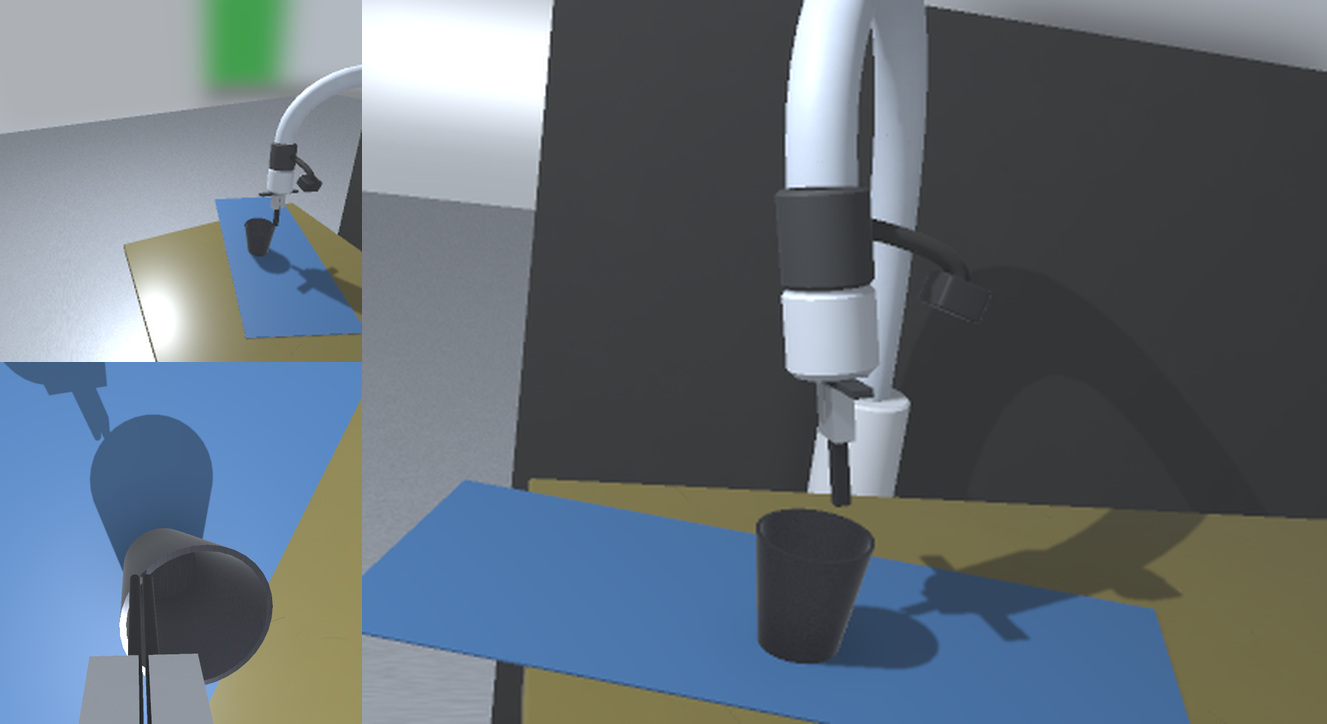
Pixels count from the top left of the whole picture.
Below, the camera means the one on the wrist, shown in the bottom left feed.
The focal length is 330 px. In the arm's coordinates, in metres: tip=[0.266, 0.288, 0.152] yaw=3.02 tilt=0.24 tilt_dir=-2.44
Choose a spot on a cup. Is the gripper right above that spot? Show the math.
Cup: at (199, 600)
Spot straight below the gripper: (119, 533)
Gap right in the image ≈ 0.050 m
Gap up in the image ≈ -0.043 m
Image right, in the arm's axes = (cos(yaw), sin(yaw)) = (cos(3.02), sin(3.02)) = (-0.993, 0.121)
Image up, in the arm's axes = (-sin(yaw), cos(yaw)) = (-0.121, -0.993)
Move = gap right × image right + gap up × image up = 0.050 × (-0.993, 0.121) + (-0.043) × (-0.121, -0.993) = (-0.044, 0.049) m
Goal = tip + move = (0.266, 0.288) + (-0.044, 0.049) = (0.222, 0.337) m
Distance to move = √((-0.044)² + 0.049²) = 0.066 m
Lined up (within 0.02 m)? 0.066 ≥ 0.02, so no
